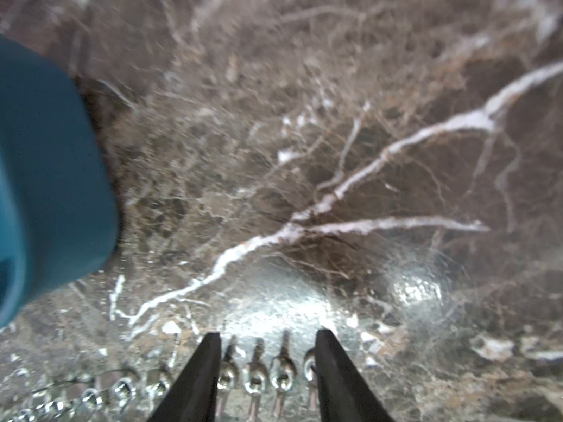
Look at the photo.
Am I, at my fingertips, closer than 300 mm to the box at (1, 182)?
yes
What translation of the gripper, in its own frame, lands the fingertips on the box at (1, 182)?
112 mm left, 53 mm up, 31 mm forward
